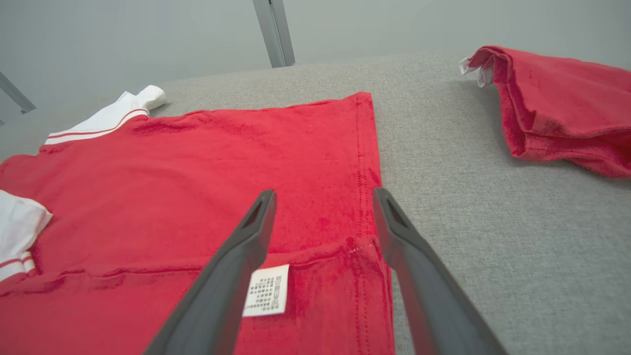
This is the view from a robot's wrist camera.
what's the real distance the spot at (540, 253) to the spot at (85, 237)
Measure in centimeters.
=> 34.2 cm
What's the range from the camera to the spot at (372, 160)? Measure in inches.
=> 7.9 in
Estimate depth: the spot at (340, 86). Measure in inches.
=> 12.1 in
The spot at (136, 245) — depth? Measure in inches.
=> 7.4 in
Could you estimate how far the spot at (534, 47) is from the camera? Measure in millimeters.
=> 597 mm
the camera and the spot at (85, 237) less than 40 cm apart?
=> yes
